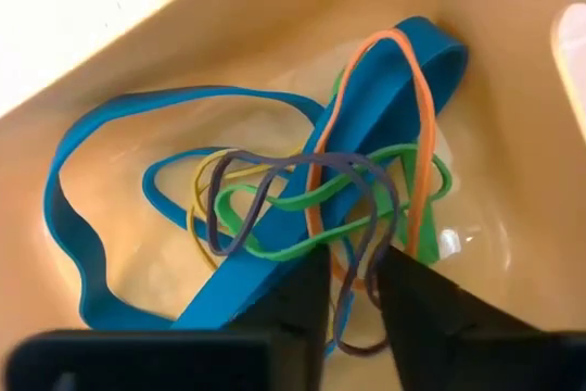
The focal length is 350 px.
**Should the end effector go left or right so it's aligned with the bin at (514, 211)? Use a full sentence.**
Measured against the claw, the bin lies right.

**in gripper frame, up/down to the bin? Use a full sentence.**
Seen from the wrist camera, the bin sits off the gripper axis vertically, at 1.0 cm up.

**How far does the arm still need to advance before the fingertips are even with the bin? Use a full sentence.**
Looking down the gripper's axis, the fingertips are behind the bin by 1.3 cm.

